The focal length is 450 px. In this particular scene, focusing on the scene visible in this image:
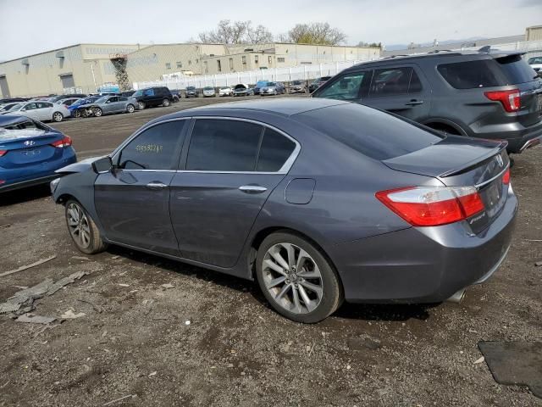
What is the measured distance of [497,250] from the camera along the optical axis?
3.04 meters

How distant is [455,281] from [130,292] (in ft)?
9.45

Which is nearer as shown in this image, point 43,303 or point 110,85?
point 43,303

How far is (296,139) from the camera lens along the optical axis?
332 cm

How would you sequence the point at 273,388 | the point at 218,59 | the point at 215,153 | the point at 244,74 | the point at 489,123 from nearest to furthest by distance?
the point at 273,388
the point at 215,153
the point at 489,123
the point at 244,74
the point at 218,59

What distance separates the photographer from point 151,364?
3.11m

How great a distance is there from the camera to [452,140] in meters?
3.66

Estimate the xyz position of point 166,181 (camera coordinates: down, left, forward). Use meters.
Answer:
(-0.19, 0.93, 3.99)

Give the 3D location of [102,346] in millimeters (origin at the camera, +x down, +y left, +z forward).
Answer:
(1070, 1260, 3375)

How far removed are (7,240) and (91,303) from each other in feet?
9.56

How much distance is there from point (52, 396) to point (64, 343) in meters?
0.65

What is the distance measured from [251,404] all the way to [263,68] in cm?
7837

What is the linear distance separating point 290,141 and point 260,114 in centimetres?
43

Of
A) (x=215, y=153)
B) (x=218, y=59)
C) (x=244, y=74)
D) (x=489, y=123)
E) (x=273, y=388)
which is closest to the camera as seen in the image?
(x=273, y=388)

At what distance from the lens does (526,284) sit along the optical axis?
3.75m

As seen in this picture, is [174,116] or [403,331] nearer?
[403,331]

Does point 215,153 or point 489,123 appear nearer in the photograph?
point 215,153

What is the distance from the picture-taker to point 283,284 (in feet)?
11.5

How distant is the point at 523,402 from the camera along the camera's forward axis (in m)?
2.46

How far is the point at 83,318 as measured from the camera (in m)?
3.83

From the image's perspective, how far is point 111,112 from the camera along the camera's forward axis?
116ft

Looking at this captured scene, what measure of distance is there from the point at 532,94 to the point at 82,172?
19.6 feet

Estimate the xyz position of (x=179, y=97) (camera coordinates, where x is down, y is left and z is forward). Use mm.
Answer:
(-12218, 10563, 51750)
